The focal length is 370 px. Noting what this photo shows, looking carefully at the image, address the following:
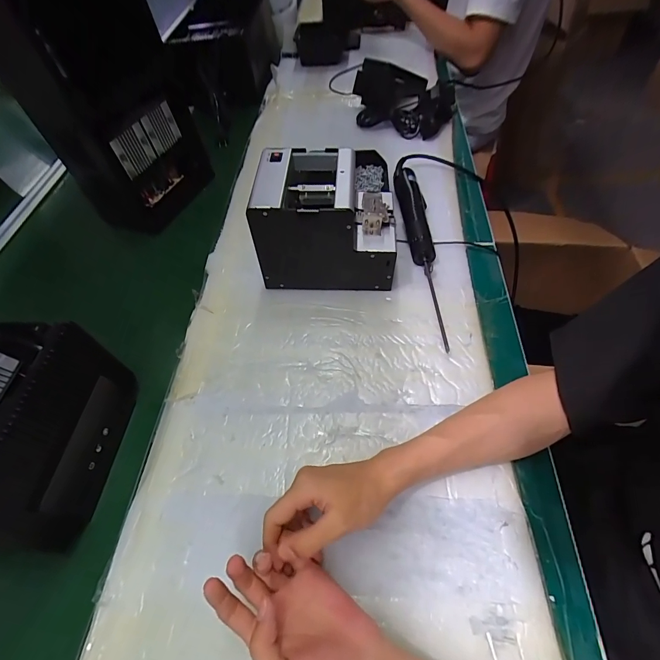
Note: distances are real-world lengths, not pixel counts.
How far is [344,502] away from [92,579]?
1.142ft

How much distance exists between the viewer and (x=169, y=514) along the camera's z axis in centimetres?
37.1

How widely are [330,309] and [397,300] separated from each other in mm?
94

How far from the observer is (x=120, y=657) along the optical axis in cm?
30.8

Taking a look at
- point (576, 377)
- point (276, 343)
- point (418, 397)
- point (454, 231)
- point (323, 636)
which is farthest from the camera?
point (454, 231)

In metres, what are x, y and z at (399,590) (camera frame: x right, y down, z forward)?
(0.062, 0.231, 0.328)

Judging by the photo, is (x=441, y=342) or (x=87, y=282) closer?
(x=441, y=342)

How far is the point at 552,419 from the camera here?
356 mm

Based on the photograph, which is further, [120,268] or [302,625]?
[120,268]

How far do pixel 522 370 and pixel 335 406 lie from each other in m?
0.231

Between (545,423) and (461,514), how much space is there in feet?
0.394

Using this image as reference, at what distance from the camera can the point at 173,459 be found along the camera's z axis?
403mm

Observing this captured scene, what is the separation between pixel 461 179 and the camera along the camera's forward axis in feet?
2.156

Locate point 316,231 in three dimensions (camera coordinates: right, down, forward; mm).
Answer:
(-16, -117, 442)

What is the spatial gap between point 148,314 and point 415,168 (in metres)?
0.539

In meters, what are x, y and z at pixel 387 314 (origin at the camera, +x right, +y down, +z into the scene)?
(0.077, -0.021, 0.501)

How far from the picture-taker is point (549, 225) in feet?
3.789

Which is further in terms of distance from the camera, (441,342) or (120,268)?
(120,268)

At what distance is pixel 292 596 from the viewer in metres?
0.303

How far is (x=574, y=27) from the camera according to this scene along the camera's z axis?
4.467 feet

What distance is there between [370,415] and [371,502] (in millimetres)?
115

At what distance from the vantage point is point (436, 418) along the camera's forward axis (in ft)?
1.369

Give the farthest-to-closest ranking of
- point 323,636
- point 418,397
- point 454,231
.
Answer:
point 454,231
point 418,397
point 323,636
